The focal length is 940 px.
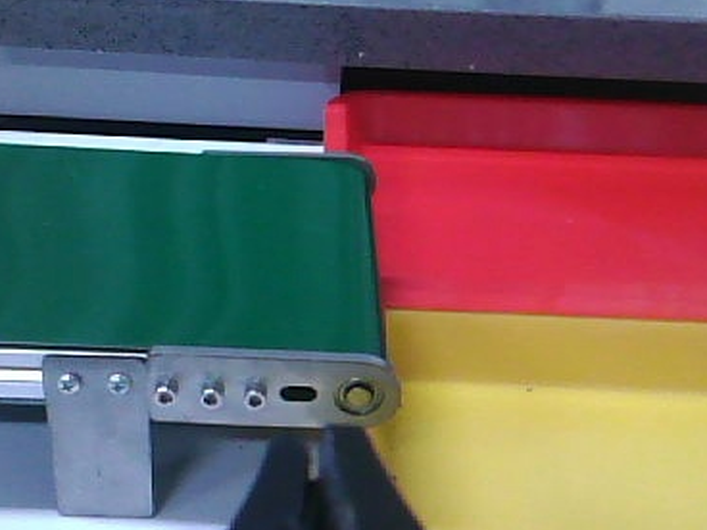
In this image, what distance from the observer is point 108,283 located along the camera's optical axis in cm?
33.3

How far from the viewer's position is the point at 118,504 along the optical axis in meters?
0.33

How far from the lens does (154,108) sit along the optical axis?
61.0 cm

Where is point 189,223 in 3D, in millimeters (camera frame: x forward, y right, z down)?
(374, -66, -16)

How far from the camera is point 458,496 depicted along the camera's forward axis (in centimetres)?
34.8

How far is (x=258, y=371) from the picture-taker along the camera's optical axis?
0.993 feet

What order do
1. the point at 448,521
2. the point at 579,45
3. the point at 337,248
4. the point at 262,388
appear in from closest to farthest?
the point at 262,388, the point at 448,521, the point at 337,248, the point at 579,45

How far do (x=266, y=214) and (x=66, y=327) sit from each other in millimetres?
104

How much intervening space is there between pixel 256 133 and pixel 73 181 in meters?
0.23

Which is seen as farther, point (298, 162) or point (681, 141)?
point (681, 141)

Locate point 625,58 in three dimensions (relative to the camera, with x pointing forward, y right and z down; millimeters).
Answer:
(575, 163, -124)

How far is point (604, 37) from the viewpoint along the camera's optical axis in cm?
56.9

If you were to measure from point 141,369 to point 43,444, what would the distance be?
3.26 inches

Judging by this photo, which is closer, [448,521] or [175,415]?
[175,415]

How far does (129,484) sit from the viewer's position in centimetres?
32.6

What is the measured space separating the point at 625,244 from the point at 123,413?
0.31 meters

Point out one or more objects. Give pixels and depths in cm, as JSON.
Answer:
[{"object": "red tray", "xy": [627, 221], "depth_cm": 54.1}, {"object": "yellow tray", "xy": [665, 519], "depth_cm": 34.5}]

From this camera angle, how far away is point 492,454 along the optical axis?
368 mm
